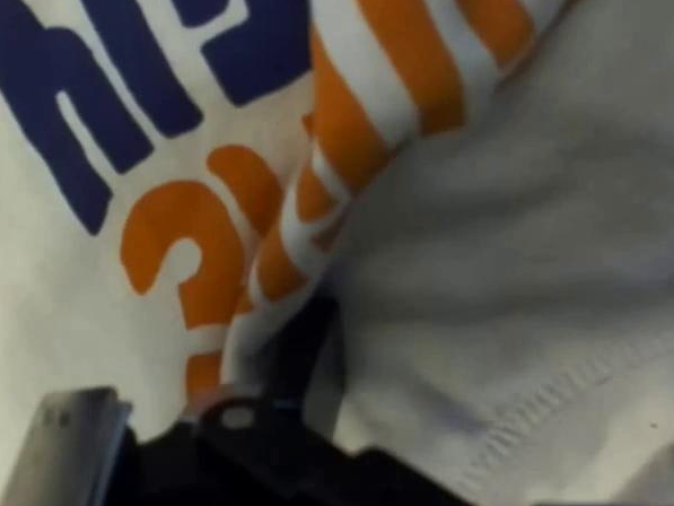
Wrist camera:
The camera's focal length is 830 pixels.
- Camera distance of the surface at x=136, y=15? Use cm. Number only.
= 14.3
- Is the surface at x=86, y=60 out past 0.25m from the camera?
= no
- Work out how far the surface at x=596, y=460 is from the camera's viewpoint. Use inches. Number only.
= 6.5
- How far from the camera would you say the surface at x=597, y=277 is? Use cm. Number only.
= 15.5
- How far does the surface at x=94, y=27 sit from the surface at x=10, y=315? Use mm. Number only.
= 59
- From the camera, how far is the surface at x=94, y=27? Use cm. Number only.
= 14.5
